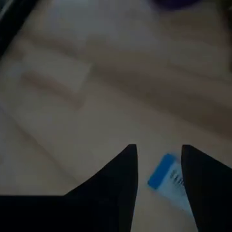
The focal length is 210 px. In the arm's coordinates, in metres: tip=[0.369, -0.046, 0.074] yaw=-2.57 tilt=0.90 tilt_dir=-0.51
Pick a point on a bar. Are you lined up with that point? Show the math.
Bar: at (169, 180)
Where the gripper would land if lowered straight down: (206, 173)
Error right in the picture ≈ -0.032 m
Error up in the picture ≈ -0.004 m
Picture right, in the arm's axes = (cos(yaw), sin(yaw)) = (cos(-2.57), sin(-2.57)) = (-0.841, -0.541)
Picture up, in the arm's axes = (-sin(yaw), cos(yaw)) = (0.541, -0.841)
Move = error right · picture right + error up · picture up = -0.032 · (-0.841, -0.541) + (-0.004) · (0.541, -0.841) = (0.025, 0.021) m
Goal = tip + move = (0.369, -0.046) + (0.025, 0.021) = (0.394, -0.025) m
Length of the move = √(0.025² + 0.021²) = 0.033 m
Lined up (within 0.02 m)? 0.033 ≥ 0.02, so no
